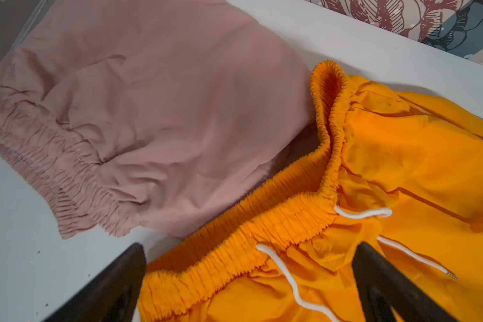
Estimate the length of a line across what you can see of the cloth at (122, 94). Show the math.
True size ≈ 24.8 cm
Endpoints: (39, 23), (241, 198)
Size in the image = √((241 - 39)² + (198 - 23)²) = 267 px
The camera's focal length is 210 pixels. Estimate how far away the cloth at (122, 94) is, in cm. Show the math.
Depth = focal length × true size / size in the image = 210 × 24.8 / 267 = 19.5 cm
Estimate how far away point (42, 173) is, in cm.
19.7
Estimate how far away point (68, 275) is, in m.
0.20
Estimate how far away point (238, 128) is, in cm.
21.8
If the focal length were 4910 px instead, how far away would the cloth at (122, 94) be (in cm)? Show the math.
Depth = focal length × true size / size in the image = 4910 × 24.8 / 267 = 456.1 cm
